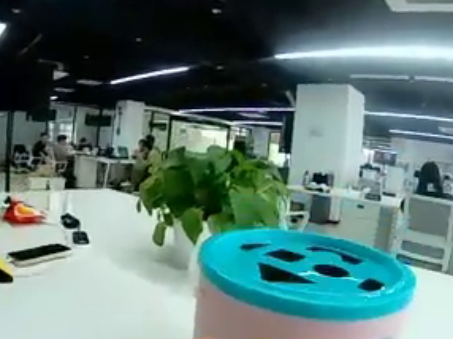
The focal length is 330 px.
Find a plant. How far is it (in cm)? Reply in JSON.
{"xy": [224, 189], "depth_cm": 72.0}
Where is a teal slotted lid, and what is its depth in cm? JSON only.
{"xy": [319, 276], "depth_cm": 25.6}
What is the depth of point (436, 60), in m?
3.45
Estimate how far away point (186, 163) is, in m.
0.70
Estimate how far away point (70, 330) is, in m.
0.47
